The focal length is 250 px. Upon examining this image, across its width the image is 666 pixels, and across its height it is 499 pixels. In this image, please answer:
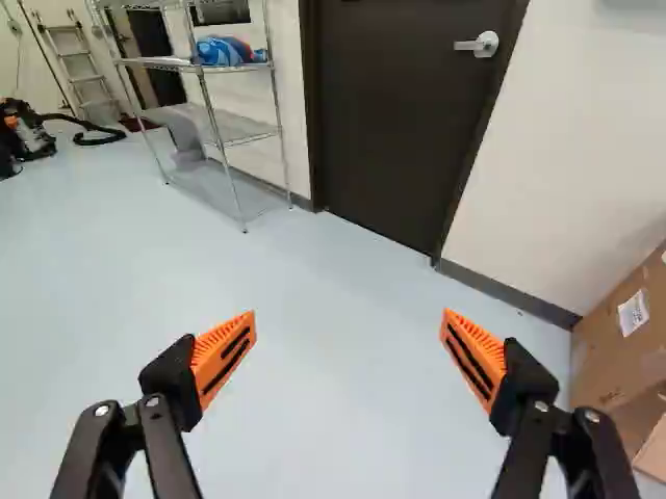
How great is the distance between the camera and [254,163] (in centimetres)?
201.0

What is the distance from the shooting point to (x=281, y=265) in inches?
55.91

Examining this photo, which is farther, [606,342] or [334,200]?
[334,200]

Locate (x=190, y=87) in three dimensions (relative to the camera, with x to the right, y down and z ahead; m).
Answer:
(-1.185, -1.362, 1.914)

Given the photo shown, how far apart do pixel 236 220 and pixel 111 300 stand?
82.7 centimetres

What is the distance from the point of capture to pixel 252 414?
852mm

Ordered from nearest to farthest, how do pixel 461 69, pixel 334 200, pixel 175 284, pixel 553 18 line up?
1. pixel 553 18
2. pixel 461 69
3. pixel 175 284
4. pixel 334 200

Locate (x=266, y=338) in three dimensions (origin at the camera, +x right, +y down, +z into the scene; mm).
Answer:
(-326, 337, 1073)

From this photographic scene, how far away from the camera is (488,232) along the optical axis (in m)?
1.15

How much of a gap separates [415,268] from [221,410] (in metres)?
1.12

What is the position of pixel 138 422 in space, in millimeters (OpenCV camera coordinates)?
(-82, 65, 97)

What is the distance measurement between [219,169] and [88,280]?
1.47 meters

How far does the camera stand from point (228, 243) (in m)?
1.56

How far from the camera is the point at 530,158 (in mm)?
915

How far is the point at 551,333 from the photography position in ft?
3.67

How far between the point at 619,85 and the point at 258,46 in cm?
162.5

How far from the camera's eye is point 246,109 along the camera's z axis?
1.72 metres

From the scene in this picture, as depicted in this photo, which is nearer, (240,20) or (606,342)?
(606,342)

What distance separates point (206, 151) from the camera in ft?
7.85

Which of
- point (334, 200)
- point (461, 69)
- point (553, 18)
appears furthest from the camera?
point (334, 200)

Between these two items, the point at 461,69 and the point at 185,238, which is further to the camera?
the point at 185,238

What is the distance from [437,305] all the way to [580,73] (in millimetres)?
977

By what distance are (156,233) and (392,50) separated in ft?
5.67
